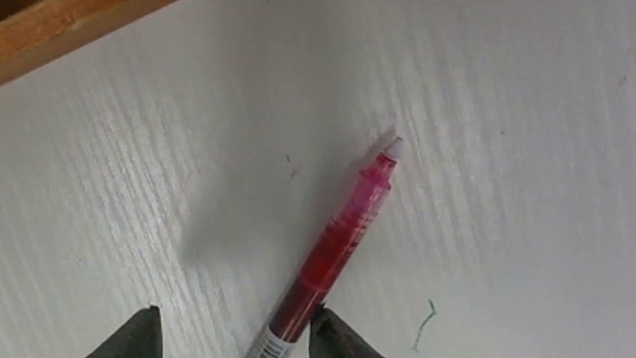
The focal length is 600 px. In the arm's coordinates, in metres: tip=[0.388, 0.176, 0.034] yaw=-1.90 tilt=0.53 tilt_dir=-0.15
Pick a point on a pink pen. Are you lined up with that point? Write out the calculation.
Pink pen: at (344, 230)
Spot straight below the gripper: (243, 279)
Error right in the picture ≈ 0.028 m
Error up in the picture ≈ 0.017 m
Picture right, in the arm's axes = (cos(yaw), sin(yaw)) = (cos(-1.90), sin(-1.90)) = (-0.323, -0.946)
Picture up, in the arm's axes = (-sin(yaw), cos(yaw)) = (0.946, -0.323)
Move = error right × picture right + error up × picture up = 0.028 × (-0.323, -0.946) + 0.017 × (0.946, -0.323) = (0.007, -0.032) m
New position = tip + move = (0.388, 0.176) + (0.007, -0.032) = (0.395, 0.144) m
Distance to move = √(0.007² + (-0.032)²) = 0.033 m
Lined up (within 0.02 m)? 0.033 ≥ 0.02, so no
